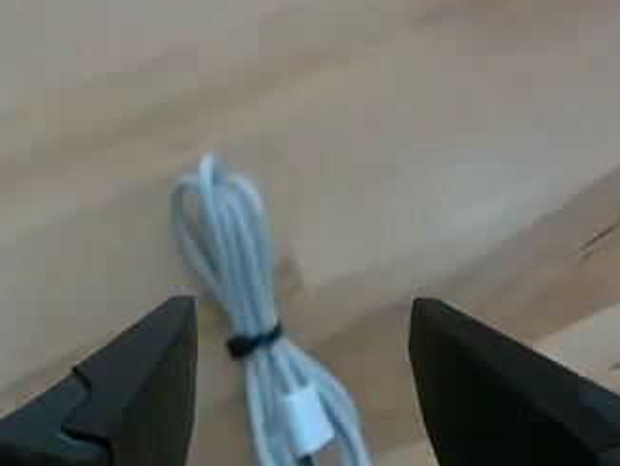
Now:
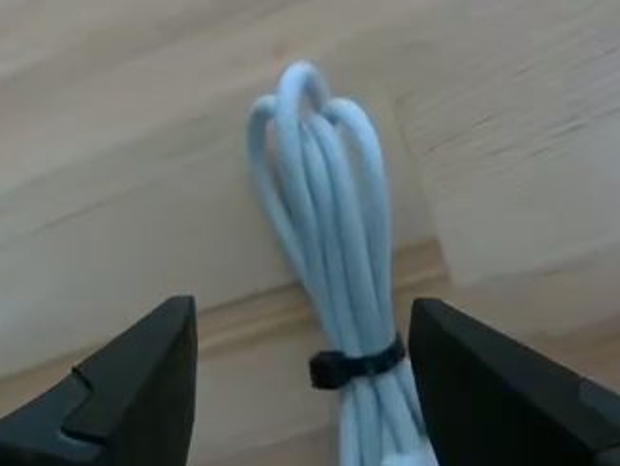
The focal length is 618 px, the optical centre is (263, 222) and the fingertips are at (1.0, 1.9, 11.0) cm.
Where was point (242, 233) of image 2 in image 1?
[155, 270]
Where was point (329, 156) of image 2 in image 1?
[233, 212]
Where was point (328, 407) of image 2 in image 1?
[238, 372]
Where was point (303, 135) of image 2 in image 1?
[215, 199]
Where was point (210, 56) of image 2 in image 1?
[140, 151]
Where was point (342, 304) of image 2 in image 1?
[246, 305]
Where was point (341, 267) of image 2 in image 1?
[243, 281]
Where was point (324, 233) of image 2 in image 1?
[232, 260]
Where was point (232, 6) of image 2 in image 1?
[156, 118]
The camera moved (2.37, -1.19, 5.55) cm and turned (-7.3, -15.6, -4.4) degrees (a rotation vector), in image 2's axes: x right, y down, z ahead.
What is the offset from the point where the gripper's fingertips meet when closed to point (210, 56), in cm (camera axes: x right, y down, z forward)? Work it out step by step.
Same point in image 1: (140, 151)
Lens distortion: small
With the camera's turn undone = (140, 151) rotated by (7.3, 15.6, 4.4) degrees = (318, 68)
Parallax in x = 318 - 210 = 108 px
Pixels from centre = 318 - 263 = 55 px
Depth = (focal length * move right - pixels from centre * move ahead) / parallax = (618 * 2.37 - 55 * 5.55) / 108 = (1464.66 - 305.25) / 108 = 1159.41 / 108 = 10.7 cm
Right of the camera = (x - centre x) * depth / focal length = (210 - 263) * 10.7 / 618 = -0.9 cm
Down from the camera = (y - centre y) * depth / focal length = (56 - 222) * 10.7 / 618 = -2.9 cm
Offset = (right, down, depth) - fingertips = (-0.9, -2.9, 10.7) - (1.0, 1.9, 11.0) = (-1.9, -4.8, -0.3) cm
If I closed now, would that point be between the fingertips? no
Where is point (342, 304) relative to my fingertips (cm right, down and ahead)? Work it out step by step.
Same point in image 1: (246, 305)
Lens distortion: small
With the camera's turn undone = (246, 305) rotated by (7.3, 15.6, 4.4) degrees = (413, 232)
Parallax in y = 232 - 304 = -72 px
Pixels from centre = 232 - 222 = 10 px
Depth = (focal length * move down - pixels from centre * move ahead) / parallax = (618 * (-1.19) - 10 * 5.55) / (-72) = (-735.42 - 55.5) / (-72) = -790.92 / (-72) = 11.0 cm
Right of the camera = (x - centre x) * depth / focal length = (342 - 263) * 11.0 / 618 = 1.4 cm
Down from the camera = (y - centre y) * depth / focal length = (304 - 222) * 11.0 / 618 = 1.5 cm
Offset = (right, down, depth) - fingertips = (1.4, 1.5, 11.0) - (1.0, 1.9, 11.0) = (0.4, -0.4, 0.0) cm
If I closed now, would that point be between the fingertips? yes
